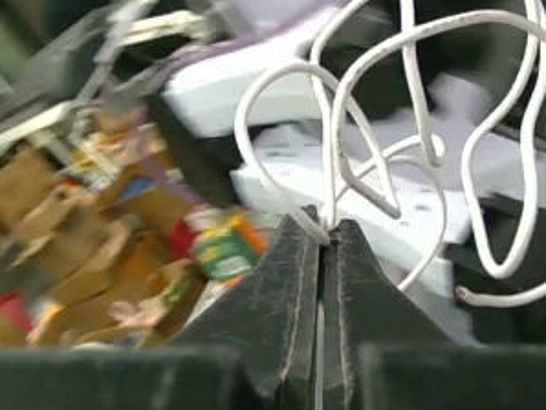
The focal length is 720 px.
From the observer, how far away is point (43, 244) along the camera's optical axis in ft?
9.467

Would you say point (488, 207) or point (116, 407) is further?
point (488, 207)

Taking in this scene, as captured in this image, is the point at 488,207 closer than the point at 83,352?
No

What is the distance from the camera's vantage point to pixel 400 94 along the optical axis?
1.202 feet

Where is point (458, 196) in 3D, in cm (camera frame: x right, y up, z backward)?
(13.7, 0.6, -52.0)

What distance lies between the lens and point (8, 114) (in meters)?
0.891

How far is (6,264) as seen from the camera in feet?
11.543

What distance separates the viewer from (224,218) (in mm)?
1005

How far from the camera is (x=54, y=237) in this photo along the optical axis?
288.2 cm

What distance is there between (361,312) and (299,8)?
712 mm

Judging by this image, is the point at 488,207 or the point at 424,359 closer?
the point at 424,359

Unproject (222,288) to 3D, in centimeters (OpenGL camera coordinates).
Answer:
(-6.9, -11.7, -104.4)

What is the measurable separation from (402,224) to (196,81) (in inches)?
7.18

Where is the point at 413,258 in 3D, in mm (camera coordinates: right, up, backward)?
(98, -37, -500)

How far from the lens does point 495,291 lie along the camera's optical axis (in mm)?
464

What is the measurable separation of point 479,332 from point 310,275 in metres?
0.413

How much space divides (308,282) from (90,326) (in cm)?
294.5

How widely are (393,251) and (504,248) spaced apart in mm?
81

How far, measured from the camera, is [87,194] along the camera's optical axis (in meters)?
3.157

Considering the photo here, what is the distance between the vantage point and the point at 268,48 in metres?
0.452

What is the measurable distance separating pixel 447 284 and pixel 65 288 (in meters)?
2.598
